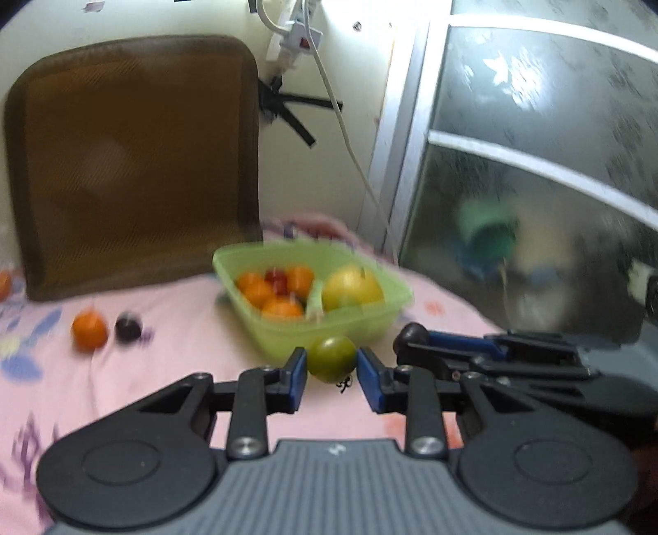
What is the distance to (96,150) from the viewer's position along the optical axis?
27.6 cm

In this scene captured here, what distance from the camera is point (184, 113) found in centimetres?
33.0

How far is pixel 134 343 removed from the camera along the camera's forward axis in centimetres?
23.2

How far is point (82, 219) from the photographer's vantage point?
11.82 inches

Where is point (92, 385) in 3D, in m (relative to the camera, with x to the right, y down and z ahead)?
(-0.193, 0.081, 0.175)

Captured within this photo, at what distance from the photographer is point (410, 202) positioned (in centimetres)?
60.8

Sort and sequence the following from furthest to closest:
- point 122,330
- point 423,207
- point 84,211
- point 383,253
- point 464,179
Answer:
1. point 383,253
2. point 423,207
3. point 464,179
4. point 84,211
5. point 122,330

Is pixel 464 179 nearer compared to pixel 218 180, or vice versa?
pixel 218 180

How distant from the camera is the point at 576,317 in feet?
1.266

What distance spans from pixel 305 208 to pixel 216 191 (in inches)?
7.34

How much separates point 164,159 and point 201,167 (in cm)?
5.8

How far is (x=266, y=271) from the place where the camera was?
356 millimetres

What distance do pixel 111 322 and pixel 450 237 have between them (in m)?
0.563

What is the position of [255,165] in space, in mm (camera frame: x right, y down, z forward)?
(-126, -182, 438)

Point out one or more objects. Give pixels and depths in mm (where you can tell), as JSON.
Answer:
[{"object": "big yellow fruit", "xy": [352, 287], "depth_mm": 295}, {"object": "white cable", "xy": [347, 140]}, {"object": "brown cushion", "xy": [132, 160], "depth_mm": 315}, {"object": "small dark fruit", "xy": [128, 327], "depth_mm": 230}, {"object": "frosted glass door", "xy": [535, 172]}, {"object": "green fruit", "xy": [332, 358], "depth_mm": 142}]

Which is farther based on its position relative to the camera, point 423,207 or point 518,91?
point 423,207

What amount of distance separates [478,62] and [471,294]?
0.456 meters

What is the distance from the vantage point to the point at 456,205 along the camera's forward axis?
537mm
